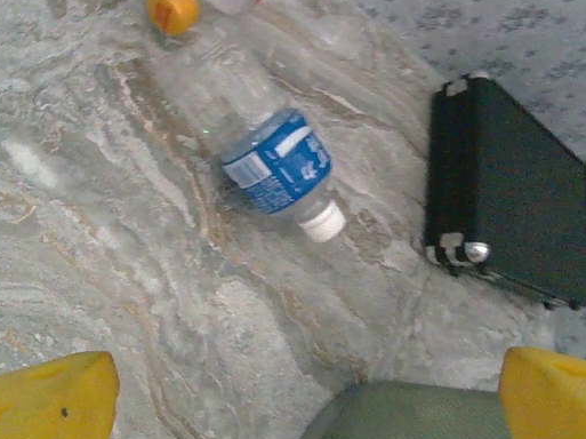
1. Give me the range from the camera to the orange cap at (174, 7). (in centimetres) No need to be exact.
approx. 27 centimetres
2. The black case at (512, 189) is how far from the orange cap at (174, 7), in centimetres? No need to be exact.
approx. 37 centimetres
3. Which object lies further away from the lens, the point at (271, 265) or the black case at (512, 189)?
the black case at (512, 189)
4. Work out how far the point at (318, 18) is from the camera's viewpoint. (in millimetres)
approx. 405 millimetres
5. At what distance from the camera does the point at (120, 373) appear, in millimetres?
approx. 262 millimetres
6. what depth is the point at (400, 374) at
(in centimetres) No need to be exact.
approx. 42 centimetres
